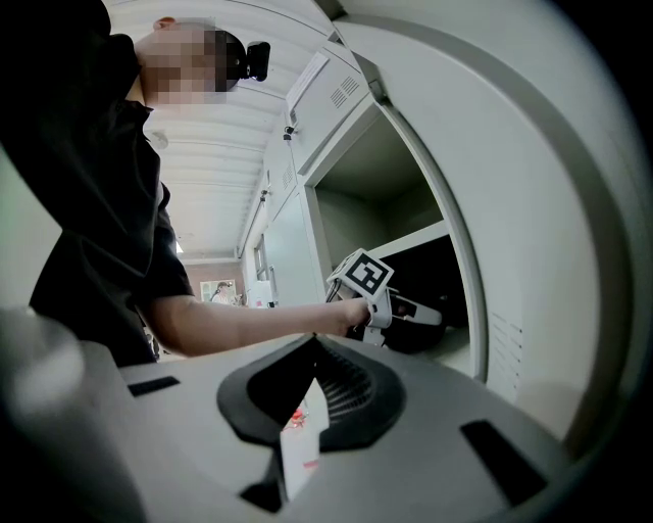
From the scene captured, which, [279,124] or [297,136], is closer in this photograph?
[297,136]

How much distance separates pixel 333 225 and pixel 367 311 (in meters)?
0.27

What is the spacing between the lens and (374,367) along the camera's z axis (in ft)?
0.20

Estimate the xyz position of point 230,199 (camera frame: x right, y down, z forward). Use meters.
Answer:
(-1.709, -1.107, 2.480)

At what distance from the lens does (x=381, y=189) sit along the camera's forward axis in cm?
47.0

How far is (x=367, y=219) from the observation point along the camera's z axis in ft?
1.72

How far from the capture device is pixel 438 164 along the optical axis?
0.13 m

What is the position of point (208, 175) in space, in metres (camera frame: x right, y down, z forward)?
(-1.682, -1.246, 1.791)

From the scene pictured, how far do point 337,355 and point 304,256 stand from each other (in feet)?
1.02

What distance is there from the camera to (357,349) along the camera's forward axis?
81 millimetres

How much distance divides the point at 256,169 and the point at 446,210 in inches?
100.26

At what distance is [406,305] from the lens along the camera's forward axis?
0.22 meters

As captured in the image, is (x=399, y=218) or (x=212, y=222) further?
(x=212, y=222)

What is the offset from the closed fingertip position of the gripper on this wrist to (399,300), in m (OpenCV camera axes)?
(0.123, 0.009, 0.110)

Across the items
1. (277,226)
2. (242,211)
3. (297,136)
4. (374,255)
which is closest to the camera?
(374,255)

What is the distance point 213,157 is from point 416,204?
7.781 ft

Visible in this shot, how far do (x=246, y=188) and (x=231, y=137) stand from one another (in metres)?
1.01

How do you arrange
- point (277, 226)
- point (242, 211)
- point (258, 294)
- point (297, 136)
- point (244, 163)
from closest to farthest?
point (297, 136)
point (277, 226)
point (258, 294)
point (244, 163)
point (242, 211)

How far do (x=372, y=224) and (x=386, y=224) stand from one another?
0.323ft

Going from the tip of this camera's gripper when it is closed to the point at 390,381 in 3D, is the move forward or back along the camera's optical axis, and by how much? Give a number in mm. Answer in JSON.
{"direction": "back", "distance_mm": 55}

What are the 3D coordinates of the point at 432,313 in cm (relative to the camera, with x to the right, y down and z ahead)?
(17.4, 8.5, 21.0)

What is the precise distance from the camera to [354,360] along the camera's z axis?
0.07 m

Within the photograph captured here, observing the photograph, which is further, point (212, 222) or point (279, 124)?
point (212, 222)

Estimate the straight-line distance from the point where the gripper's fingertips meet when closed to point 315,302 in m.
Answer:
0.25

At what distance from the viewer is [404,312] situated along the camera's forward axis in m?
0.22

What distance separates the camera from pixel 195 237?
10.743 ft

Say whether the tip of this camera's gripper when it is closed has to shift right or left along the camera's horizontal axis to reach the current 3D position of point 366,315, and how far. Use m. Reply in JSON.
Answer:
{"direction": "right", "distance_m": 0.072}
